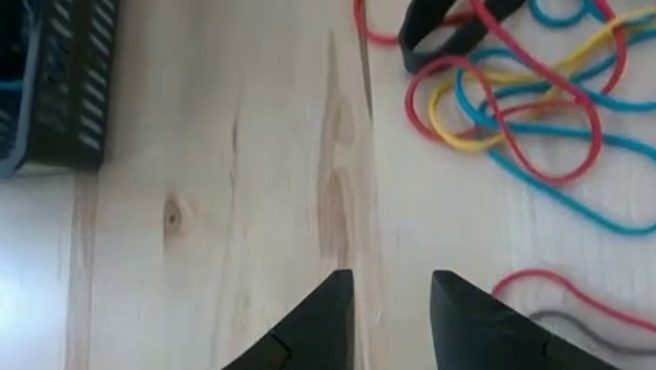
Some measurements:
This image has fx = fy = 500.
<question>What is the Euclidean distance between the surface at 372,171 and the surface at 96,219?</question>
<answer>approximately 117 millimeters</answer>
<question>How much distance separates the camera from the surface at 96,219?</question>
<answer>approximately 211 millimeters</answer>
<question>which of the surface at 17,191 and the surface at 217,301 does the camera see from farther away</question>
<answer>the surface at 17,191</answer>
<question>In this picture, how far from the camera is the surface at 124,137?</question>
<answer>approximately 217 millimeters</answer>
<question>I want to know how far the surface at 115,350 is from the camera.</question>
<answer>approximately 196 millimeters</answer>
<question>what depth is the surface at 252,121 at</question>
<answer>approximately 202 millimeters</answer>
